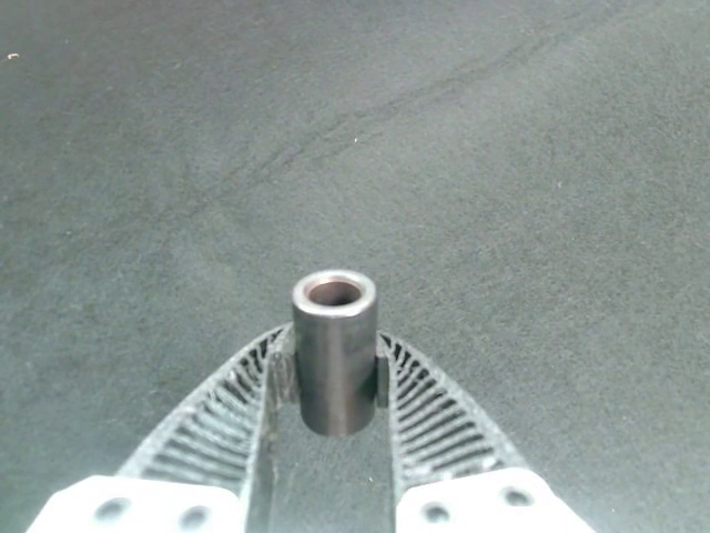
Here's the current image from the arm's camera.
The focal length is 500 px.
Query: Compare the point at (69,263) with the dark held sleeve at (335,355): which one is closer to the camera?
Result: dark held sleeve at (335,355)
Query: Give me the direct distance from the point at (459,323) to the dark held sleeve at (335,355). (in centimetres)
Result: 10.1
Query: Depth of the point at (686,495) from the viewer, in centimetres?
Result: 16.8
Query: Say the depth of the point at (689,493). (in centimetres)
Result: 16.8
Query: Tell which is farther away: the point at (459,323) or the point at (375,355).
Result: point at (459,323)
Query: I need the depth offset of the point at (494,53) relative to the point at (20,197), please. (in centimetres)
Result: 5.7
